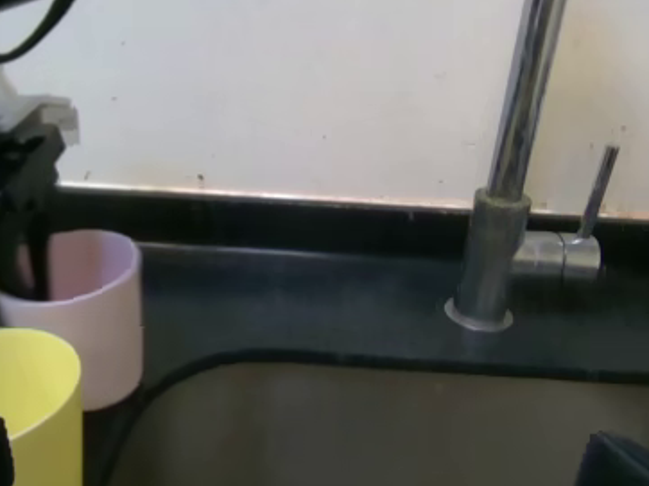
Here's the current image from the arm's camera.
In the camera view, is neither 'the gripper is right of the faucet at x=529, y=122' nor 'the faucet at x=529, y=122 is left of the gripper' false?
no

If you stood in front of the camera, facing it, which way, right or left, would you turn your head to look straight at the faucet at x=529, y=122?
left

